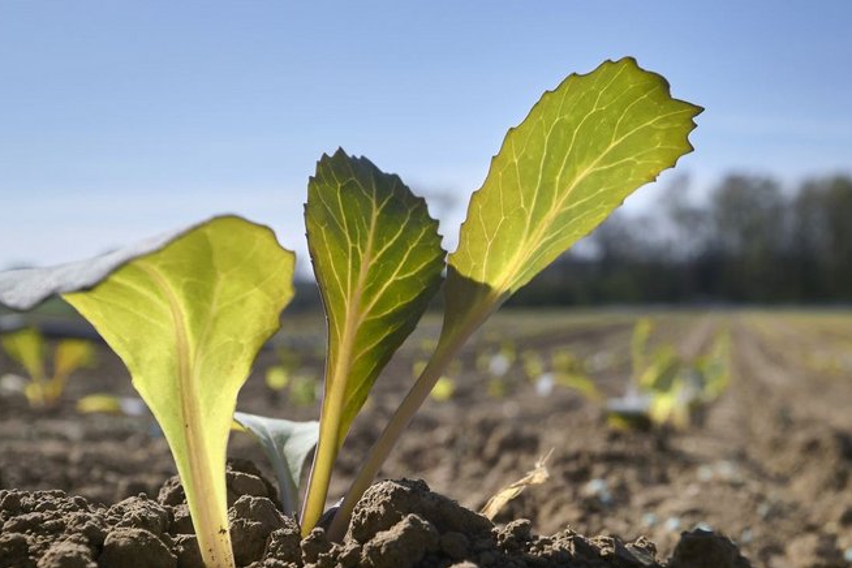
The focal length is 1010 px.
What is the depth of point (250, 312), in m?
0.126
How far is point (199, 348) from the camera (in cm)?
13.1
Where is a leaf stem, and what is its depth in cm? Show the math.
Location: (405, 416)
Edge pixels: (327, 536), (480, 310)
Size in pixels = sqrt((480 - 327)**2 + (536 - 310)**2) = 273 px
Actual size ~ 4.0 cm
Distance from the camera = focal length * actual size / size in pixels = 1010 * 4.0 / 273 = 14.8 cm
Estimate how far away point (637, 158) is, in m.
0.140
